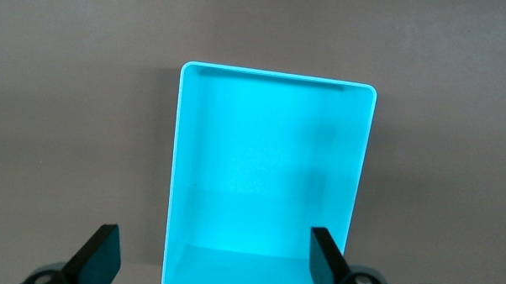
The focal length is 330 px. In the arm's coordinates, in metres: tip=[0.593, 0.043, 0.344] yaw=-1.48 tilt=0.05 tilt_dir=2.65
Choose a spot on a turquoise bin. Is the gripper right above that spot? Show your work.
Turquoise bin: at (269, 147)
Spot straight below the gripper: (235, 120)
Error right in the picture ~ 0.050 m
Error up in the picture ~ -0.042 m
Picture right, in the arm's axes = (cos(yaw), sin(yaw)) = (cos(-1.48), sin(-1.48)) = (0.091, -0.996)
Picture up, in the arm's axes = (-sin(yaw), cos(yaw)) = (0.996, 0.091)
Move = error right * picture right + error up * picture up = 0.050 * (0.091, -0.996) + (-0.042) * (0.996, 0.091) = (-0.037, -0.054) m
New position = tip + move = (0.593, 0.043) + (-0.037, -0.054) = (0.556, -0.011) m
Length of the move = sqrt((-0.037)**2 + (-0.054)**2) = 0.065 m
Lined up (within 0.02 m)? 0.065 >= 0.02, so no
